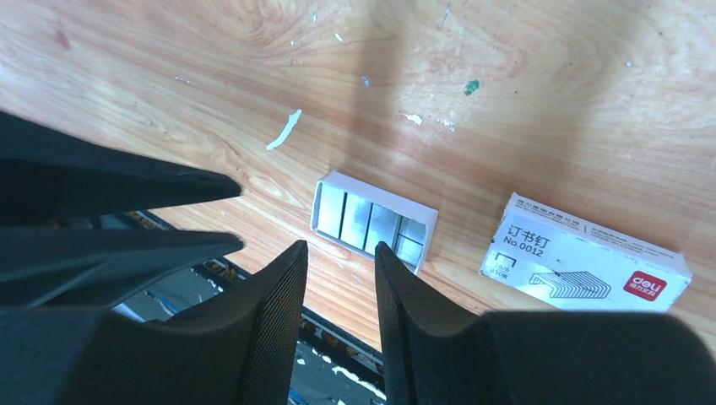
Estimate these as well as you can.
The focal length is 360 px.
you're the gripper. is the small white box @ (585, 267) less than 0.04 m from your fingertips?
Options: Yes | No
No
